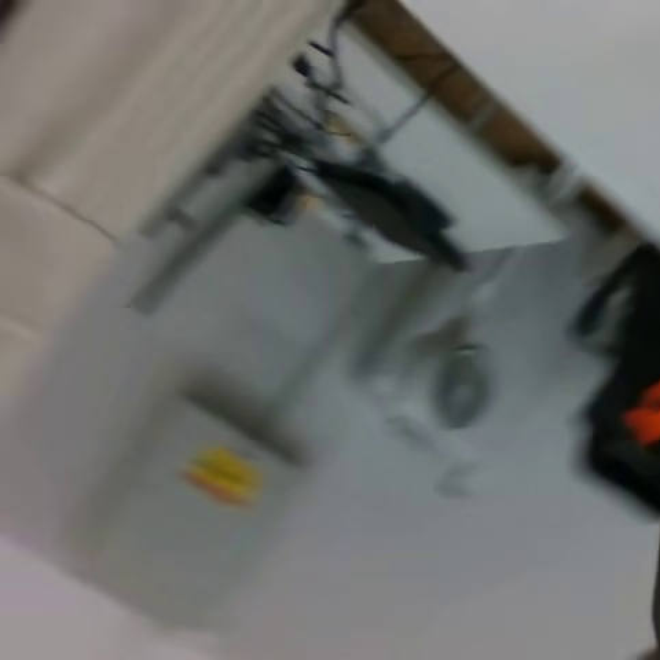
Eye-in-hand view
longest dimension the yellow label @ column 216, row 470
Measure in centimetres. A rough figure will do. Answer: Around 21 cm, longest side.
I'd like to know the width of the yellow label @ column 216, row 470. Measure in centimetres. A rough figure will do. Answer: Maybe 14 cm.
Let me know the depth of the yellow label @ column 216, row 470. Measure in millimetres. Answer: Roughly 2408 mm.
